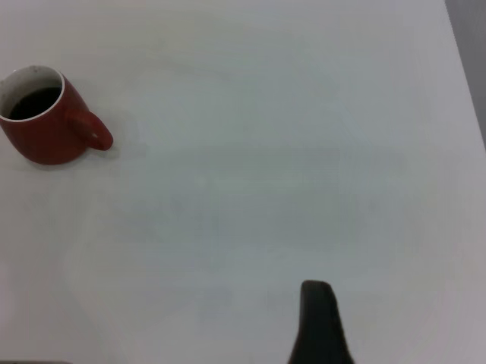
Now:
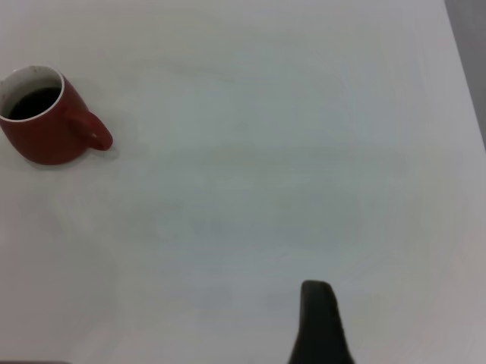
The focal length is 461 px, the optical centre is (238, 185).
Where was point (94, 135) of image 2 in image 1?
[94, 135]
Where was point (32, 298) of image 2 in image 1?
[32, 298]
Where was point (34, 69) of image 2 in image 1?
[34, 69]
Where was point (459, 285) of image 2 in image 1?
[459, 285]
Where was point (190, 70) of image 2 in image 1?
[191, 70]
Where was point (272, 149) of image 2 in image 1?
[272, 149]
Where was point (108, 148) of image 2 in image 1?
[109, 148]
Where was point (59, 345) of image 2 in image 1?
[60, 345]
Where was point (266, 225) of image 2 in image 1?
[267, 225]
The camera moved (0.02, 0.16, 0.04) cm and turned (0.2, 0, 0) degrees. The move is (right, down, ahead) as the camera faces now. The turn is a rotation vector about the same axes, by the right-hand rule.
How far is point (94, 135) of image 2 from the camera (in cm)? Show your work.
Same point in image 1: (94, 135)
Lens distortion: small
With the camera's turn undone = (94, 135) rotated by (-0.2, 0, 0) degrees = (94, 137)
Shift in y = 137 − 135 = 2 px, too small to triangulate
Depth by eye ≈ 53.5 cm
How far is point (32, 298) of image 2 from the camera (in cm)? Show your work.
Same point in image 1: (32, 298)
Lens distortion: small
With the camera's turn undone = (32, 298) rotated by (-0.2, 0, 0) degrees = (32, 300)
Shift in y = 300 − 298 = 2 px, too small to triangulate
Depth by eye ≈ 48.7 cm
